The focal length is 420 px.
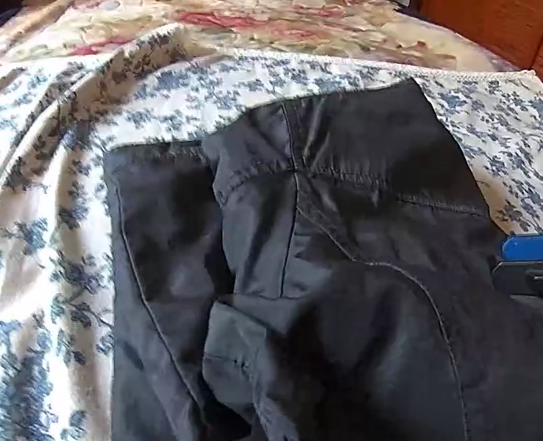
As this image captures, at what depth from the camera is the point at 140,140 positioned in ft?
1.338

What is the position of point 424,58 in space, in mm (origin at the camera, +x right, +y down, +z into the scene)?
(347, -397, 888)

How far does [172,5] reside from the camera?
1056mm

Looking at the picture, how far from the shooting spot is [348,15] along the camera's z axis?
119.2 centimetres

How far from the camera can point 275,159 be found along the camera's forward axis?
247mm

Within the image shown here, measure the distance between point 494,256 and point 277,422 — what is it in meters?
0.204

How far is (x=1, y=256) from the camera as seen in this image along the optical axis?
9.80 inches

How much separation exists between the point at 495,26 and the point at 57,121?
1364 millimetres

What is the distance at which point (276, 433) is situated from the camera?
3.73 inches

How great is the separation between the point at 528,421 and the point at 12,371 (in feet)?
0.822

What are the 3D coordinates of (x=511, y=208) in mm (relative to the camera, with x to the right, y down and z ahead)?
(260, -23, 404)

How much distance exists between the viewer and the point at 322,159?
255mm

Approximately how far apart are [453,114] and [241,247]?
538 mm

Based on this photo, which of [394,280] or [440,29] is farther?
[440,29]

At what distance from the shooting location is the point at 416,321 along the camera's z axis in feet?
0.467

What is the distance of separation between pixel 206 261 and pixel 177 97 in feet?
1.218

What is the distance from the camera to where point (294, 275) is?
0.171 m

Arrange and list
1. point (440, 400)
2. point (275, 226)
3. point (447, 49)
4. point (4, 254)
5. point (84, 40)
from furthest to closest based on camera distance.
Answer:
point (447, 49)
point (84, 40)
point (4, 254)
point (275, 226)
point (440, 400)

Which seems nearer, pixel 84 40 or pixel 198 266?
pixel 198 266

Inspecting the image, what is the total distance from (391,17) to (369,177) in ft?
4.061

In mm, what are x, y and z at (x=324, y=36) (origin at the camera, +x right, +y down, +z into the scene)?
(113, -427, 892)

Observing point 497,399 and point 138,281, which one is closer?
point 497,399

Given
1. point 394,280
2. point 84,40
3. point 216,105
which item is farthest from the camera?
point 84,40
